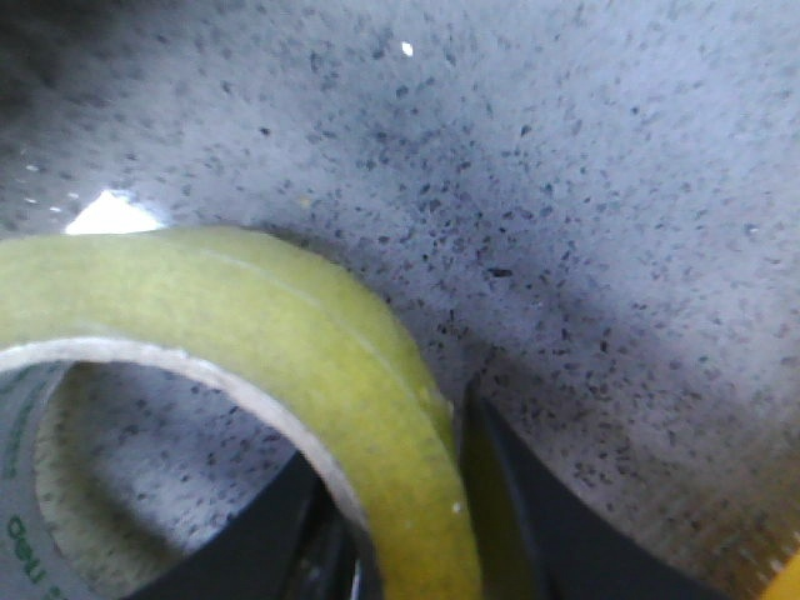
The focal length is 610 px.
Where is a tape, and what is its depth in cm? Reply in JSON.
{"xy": [231, 309], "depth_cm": 8.1}
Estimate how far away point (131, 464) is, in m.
0.155
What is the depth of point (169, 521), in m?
0.157
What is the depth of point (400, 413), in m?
0.086
